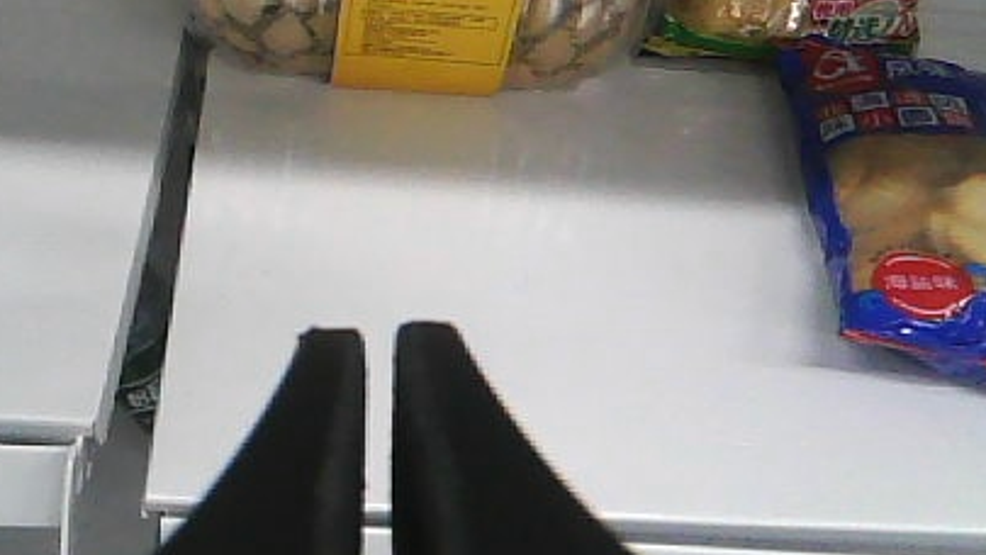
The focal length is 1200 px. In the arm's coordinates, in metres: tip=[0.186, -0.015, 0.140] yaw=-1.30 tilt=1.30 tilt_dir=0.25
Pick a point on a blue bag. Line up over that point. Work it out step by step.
Blue bag: at (970, 215)
Where the gripper would land: (371, 425)
Gap right in the picture ≈ 0.236 m
Gap up in the picture ≈ 0.249 m
Picture right, in the arm's axes = (cos(yaw), sin(yaw)) = (cos(-1.30), sin(-1.30)) = (0.267, -0.964)
Picture up, in the arm's axes = (-sin(yaw), cos(yaw)) = (0.964, 0.267)
Move = gap right × picture right + gap up × picture up = 0.236 × (0.267, -0.964) + 0.249 × (0.964, 0.267) = (0.303, -0.161) m
Target = tip + move = (0.186, -0.015) + (0.303, -0.161) = (0.489, -0.176) m
Distance to move = √(0.303² + (-0.161)²) = 0.343 m
Lined up to begin with (within 0.02 m)? 0.343 ≥ 0.02, so no
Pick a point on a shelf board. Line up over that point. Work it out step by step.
Shelf board: at (568, 300)
Where the gripper would land: (371, 425)
Gap right in the picture ≈ 0.093 m
Gap up in the picture ≈ 0.221 m
Picture right, in the arm's axes = (cos(yaw), sin(yaw)) = (cos(-1.30), sin(-1.30)) = (0.267, -0.964)
Picture up, in the arm's axes = (-sin(yaw), cos(yaw)) = (0.964, 0.267)
Move = gap right × picture right + gap up × picture up = 0.093 × (0.267, -0.964) + 0.221 × (0.964, 0.267) = (0.238, -0.031) m
Target = tip + move = (0.186, -0.015) + (0.238, -0.031) = (0.424, -0.046) m
Distance to move = √(0.238² + (-0.031)²) = 0.240 m
Lined up to begin with (within 0.02 m)? 0.240 ≥ 0.02, so no
